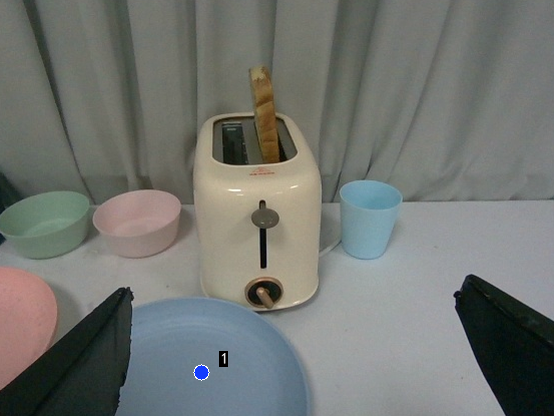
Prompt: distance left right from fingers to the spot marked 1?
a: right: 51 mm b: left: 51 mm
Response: b

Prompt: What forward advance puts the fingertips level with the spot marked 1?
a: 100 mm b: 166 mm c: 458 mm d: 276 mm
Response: b

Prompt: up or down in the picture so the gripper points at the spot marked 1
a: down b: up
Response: a

